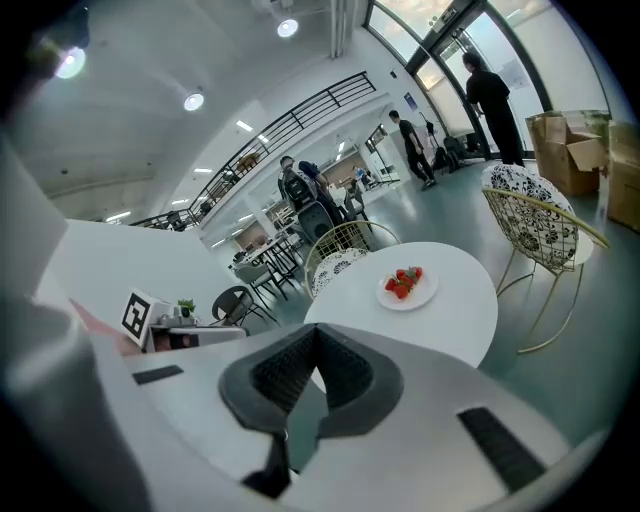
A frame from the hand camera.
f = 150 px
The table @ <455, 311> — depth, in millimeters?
Maybe 219 millimeters.
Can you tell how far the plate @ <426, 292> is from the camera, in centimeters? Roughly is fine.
The camera is 30 centimeters from the plate @ <426, 292>.
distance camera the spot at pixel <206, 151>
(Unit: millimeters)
That's 3823 millimeters.
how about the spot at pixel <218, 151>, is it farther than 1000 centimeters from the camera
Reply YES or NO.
NO
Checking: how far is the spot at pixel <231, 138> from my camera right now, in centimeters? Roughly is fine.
Estimated at 379 centimeters.
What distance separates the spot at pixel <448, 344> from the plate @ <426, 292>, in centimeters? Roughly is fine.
Straight line: 13 centimeters.
